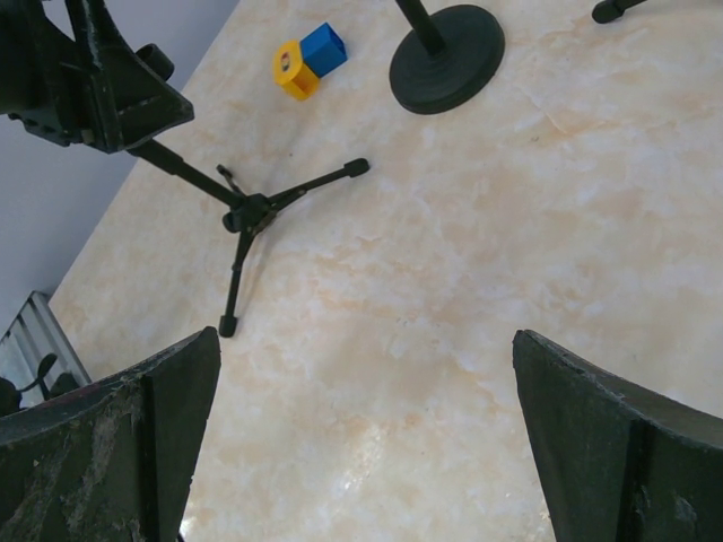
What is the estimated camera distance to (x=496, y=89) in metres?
0.409

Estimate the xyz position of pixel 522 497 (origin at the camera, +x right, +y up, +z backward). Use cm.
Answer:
(9.8, -13.8, -29.1)

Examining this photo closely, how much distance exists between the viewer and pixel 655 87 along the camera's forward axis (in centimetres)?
33.3

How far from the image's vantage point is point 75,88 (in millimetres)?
303

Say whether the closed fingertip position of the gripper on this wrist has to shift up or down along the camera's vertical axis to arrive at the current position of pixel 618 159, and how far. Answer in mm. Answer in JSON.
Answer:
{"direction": "up", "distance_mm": 98}

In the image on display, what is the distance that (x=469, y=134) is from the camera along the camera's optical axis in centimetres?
40.8

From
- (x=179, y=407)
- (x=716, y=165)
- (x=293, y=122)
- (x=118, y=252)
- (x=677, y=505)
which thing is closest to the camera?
(x=677, y=505)

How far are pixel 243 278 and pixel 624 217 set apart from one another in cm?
35.1

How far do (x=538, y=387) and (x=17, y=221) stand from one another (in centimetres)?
78.9

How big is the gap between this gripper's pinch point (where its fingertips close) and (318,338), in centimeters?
27.8

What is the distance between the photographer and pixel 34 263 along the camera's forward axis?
737 millimetres

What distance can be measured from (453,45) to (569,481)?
1.336ft

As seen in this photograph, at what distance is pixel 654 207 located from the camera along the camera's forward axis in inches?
12.06

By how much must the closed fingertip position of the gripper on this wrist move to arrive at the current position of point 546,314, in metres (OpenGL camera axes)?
(0.122, -0.008, -0.173)

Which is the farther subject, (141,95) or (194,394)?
(141,95)

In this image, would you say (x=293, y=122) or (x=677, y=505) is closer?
(x=677, y=505)

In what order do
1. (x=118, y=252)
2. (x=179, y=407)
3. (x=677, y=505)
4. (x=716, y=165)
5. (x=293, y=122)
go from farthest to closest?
(x=118, y=252) > (x=293, y=122) > (x=716, y=165) > (x=179, y=407) > (x=677, y=505)

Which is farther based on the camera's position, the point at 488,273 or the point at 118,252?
the point at 118,252

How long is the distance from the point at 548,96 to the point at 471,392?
0.776 ft

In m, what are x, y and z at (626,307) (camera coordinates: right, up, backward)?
(0.164, -0.023, -0.295)

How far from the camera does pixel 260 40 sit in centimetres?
64.9

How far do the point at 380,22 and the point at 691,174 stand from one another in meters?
0.360

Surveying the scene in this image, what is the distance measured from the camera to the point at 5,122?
2.113 ft

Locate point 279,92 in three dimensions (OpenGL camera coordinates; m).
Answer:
(-0.097, 0.212, -0.582)

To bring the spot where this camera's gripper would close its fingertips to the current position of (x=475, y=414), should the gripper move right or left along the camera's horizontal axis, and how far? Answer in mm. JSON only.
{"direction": "right", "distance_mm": 75}

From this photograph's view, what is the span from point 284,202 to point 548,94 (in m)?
0.257

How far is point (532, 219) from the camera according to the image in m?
0.350
